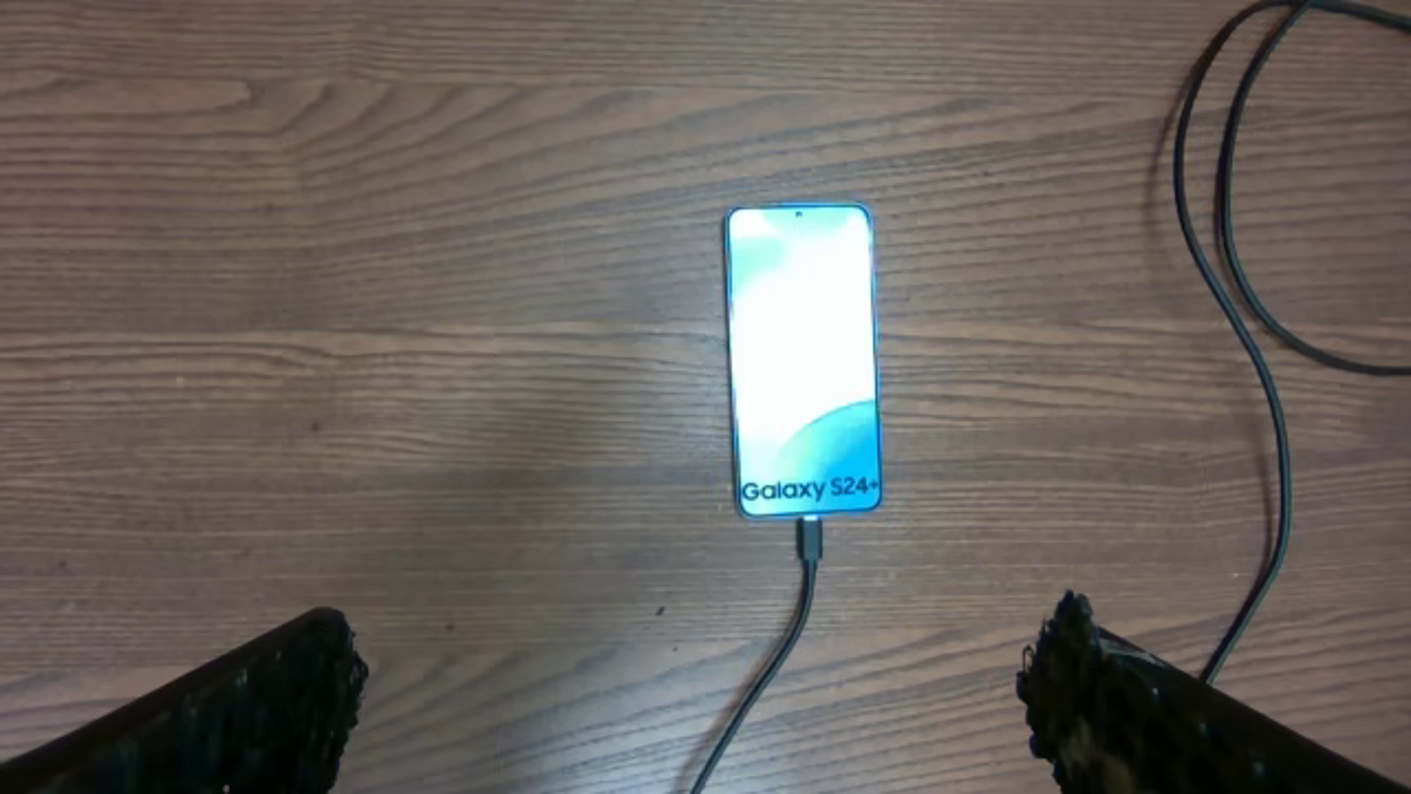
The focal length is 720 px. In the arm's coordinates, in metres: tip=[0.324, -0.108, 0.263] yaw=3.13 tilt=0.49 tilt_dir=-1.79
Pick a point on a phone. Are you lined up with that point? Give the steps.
Phone: pixel (801, 294)
Where the gripper would land: (646, 478)
Offset right in the picture ≈ 0.077 m
Offset up in the picture ≈ 0.093 m
Picture right, in the arm's axes = (cos(yaw), sin(yaw)) = (cos(3.13), sin(3.13)) = (-1.000, 0.012)
Picture up, in the arm's axes = (-sin(yaw), cos(yaw)) = (-0.012, -1.000)
Move = offset right · picture right + offset up · picture up = 0.077 · (-1.000, 0.012) + 0.093 · (-0.012, -1.000) = (-0.078, -0.092) m
Target = tip + move = (0.324, -0.108) + (-0.078, -0.092) = (0.246, -0.200) m
Distance to move = √((-0.078)² + (-0.092)²) = 0.121 m
Lined up (within 0.02 m)? 0.121 ≥ 0.02, so no
